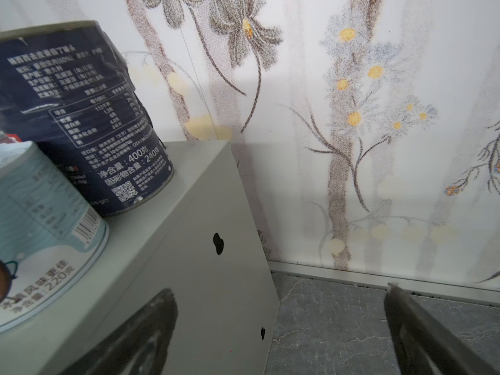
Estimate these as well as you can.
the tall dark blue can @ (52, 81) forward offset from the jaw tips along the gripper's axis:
6 cm
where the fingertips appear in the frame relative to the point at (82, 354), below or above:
Above
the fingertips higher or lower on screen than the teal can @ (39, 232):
Lower
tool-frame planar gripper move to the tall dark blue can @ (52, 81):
Left: 12 cm, up: 8 cm
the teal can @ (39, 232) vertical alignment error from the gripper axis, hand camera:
Up: 2 cm
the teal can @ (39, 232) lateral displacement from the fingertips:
Left: 12 cm
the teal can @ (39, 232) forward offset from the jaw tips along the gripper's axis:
2 cm
